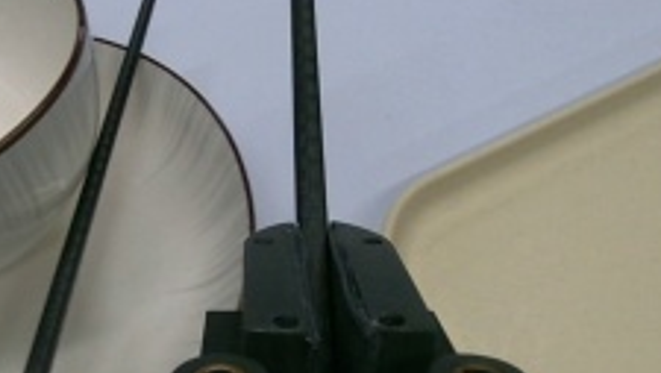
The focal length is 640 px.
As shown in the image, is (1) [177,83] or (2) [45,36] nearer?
(2) [45,36]

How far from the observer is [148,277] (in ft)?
0.61

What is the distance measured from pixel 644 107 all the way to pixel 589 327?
9.7 centimetres

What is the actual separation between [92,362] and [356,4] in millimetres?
188

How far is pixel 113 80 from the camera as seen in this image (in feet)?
0.69

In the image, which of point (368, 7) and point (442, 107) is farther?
point (368, 7)

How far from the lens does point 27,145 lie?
5.33 inches

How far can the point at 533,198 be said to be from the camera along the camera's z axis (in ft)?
0.72

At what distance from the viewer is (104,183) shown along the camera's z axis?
8.03 inches

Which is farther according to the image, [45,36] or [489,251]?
[489,251]

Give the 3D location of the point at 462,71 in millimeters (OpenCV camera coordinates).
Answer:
(50, -44, 260)

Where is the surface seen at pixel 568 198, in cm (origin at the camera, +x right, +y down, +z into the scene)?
(7.6, 0.4, 22.0)

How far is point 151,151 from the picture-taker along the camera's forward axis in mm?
206

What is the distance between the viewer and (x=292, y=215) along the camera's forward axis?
212mm

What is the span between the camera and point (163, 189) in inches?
7.89

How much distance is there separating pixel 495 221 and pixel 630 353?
0.05m

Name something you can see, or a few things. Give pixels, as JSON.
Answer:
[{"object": "black chopstick", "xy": [301, 66]}]

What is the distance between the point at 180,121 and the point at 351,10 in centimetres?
11.1
